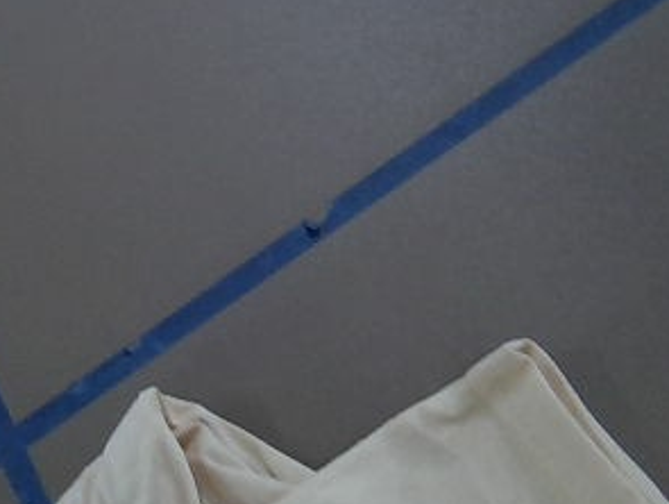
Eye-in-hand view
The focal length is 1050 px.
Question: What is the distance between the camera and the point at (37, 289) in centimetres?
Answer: 36cm.

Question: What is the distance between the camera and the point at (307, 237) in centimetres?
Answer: 35cm.

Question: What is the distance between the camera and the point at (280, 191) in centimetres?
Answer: 36cm.

